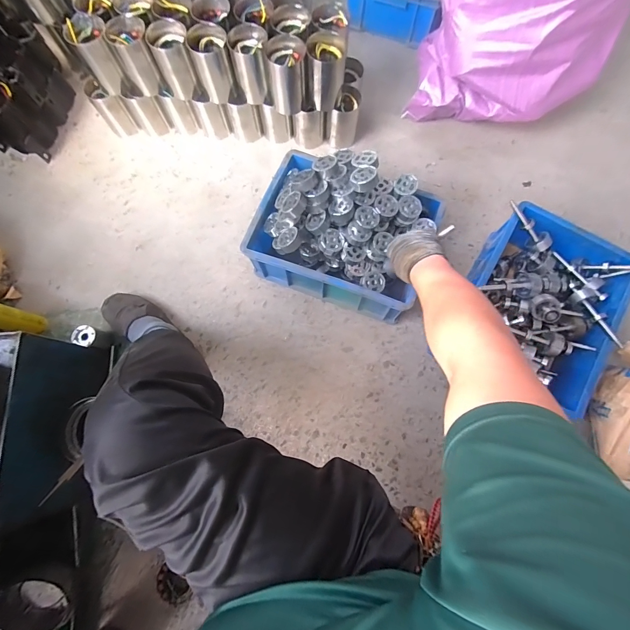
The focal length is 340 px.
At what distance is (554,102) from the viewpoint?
87.5cm

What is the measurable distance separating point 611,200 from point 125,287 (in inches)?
52.10

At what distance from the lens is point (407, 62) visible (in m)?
1.045

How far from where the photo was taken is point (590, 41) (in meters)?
0.776

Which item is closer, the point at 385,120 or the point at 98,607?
the point at 98,607

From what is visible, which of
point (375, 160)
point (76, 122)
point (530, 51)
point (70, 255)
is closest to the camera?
point (375, 160)

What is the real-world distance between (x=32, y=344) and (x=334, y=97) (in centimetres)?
85.1

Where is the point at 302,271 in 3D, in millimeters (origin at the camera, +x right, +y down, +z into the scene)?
(-27, -97, 743)

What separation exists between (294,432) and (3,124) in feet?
3.457

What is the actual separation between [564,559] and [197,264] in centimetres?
88.4

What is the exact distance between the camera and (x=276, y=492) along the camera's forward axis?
0.369 meters

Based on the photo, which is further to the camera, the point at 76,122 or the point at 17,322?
the point at 76,122

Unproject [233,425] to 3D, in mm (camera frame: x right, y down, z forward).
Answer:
(-192, 261, 790)

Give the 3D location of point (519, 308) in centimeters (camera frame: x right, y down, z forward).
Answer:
(44.2, -1.5, 72.5)

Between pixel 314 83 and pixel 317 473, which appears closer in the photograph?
pixel 317 473

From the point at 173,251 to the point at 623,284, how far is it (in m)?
1.078

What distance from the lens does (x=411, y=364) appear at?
816 mm

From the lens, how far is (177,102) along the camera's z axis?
890 millimetres

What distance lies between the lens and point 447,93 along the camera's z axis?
0.904 meters

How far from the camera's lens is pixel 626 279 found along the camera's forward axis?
743mm

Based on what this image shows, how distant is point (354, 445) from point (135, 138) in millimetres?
1042

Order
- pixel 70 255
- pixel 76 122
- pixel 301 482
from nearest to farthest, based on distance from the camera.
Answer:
pixel 301 482 → pixel 70 255 → pixel 76 122

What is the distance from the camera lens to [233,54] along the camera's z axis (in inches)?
30.02
